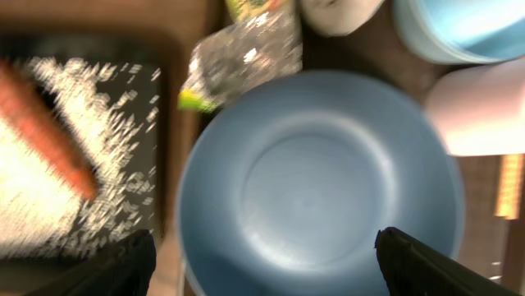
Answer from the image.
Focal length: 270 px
### Do the gripper's fingertips sit more than 30 centimetres away from the silver foil wrapper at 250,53, measured in a straight line? True or false?
False.

### Based on the image, should the gripper go right or left to line up with the dark blue plate at 320,167?
Right.

### To get to the dark blue plate at 320,167, does the silver foil wrapper need to travel up or down in the frame?
Down.

